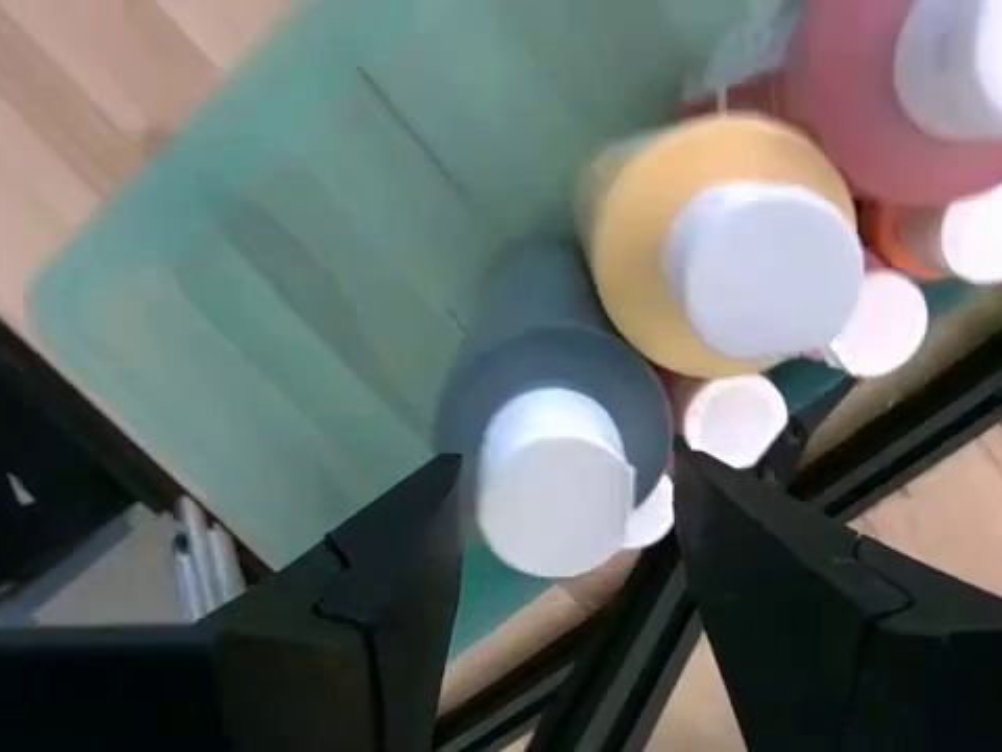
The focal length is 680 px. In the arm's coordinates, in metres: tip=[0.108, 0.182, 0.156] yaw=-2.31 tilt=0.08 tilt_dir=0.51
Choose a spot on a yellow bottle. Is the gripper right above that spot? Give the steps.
Yellow bottle: at (681, 232)
Going straight down, the gripper lands at: (586, 482)
Error right in the image ≈ 0.014 m
Error up in the image ≈ 0.038 m
Image right, in the arm's axes = (cos(yaw), sin(yaw)) = (cos(-2.31), sin(-2.31)) = (-0.674, -0.739)
Image up, in the arm's axes = (-sin(yaw), cos(yaw)) = (0.739, -0.674)
Move = error right × image right + error up × image up = 0.014 × (-0.674, -0.739) + 0.038 × (0.739, -0.674) = (0.019, -0.036) m
New position = tip + move = (0.108, 0.182) + (0.019, -0.036) = (0.127, 0.146) m
Distance to move = √(0.019² + (-0.036)²) = 0.041 m
Lined up (within 0.02 m)? 0.041 ≥ 0.02, so no
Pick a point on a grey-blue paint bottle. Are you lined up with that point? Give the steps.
Grey-blue paint bottle: at (533, 379)
Going straight down, the gripper lands at: (586, 482)
Error right in the image ≈ -0.011 m
Error up in the image ≈ 0.009 m
Image right, in the arm's axes = (cos(yaw), sin(yaw)) = (cos(-2.31), sin(-2.31)) = (-0.674, -0.739)
Image up, in the arm's axes = (-sin(yaw), cos(yaw)) = (0.739, -0.674)
Move = error right × image right + error up × image up = -0.011 × (-0.674, -0.739) + 0.009 × (0.739, -0.674) = (0.014, 0.002) m
New position = tip + move = (0.108, 0.182) + (0.014, 0.002) = (0.122, 0.184) m
Distance to move = √(0.014² + 0.002²) = 0.014 m
Lined up (within 0.02 m)? 0.014 < 0.02, so yes
